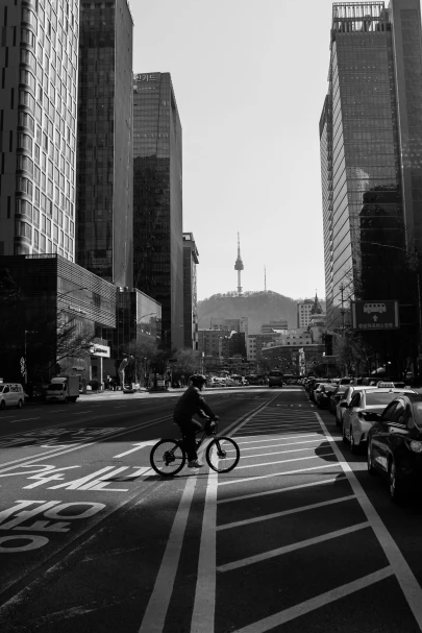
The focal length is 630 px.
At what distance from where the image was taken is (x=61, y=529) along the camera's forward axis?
6.82 meters

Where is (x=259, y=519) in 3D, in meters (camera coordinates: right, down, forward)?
(0.58, 2.39, 7.33)

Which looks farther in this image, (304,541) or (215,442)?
(215,442)

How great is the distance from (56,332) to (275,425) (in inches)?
1558

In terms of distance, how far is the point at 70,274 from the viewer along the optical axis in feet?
264

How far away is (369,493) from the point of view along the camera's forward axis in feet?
29.2

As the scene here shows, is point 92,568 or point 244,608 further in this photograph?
point 92,568

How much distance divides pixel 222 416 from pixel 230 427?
17.3ft

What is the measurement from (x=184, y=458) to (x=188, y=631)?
691 centimetres

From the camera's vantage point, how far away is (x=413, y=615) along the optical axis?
4208mm

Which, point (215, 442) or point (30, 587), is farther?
point (215, 442)

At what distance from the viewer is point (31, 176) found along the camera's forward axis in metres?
80.3

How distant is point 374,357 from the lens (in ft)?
208

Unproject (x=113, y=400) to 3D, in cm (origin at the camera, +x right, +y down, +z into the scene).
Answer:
(-795, 687, 5113)

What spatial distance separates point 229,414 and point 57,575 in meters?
22.8

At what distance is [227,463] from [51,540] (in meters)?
5.96

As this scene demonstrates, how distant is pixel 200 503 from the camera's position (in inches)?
329

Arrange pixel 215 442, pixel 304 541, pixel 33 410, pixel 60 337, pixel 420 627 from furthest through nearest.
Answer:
pixel 60 337
pixel 33 410
pixel 215 442
pixel 304 541
pixel 420 627

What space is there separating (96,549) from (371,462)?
19.2ft

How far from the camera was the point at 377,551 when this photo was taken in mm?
5911

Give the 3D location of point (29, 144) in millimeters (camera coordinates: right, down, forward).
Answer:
(-22722, -21552, 79723)

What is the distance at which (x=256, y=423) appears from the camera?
2256cm

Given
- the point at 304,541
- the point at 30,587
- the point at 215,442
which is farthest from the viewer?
the point at 215,442
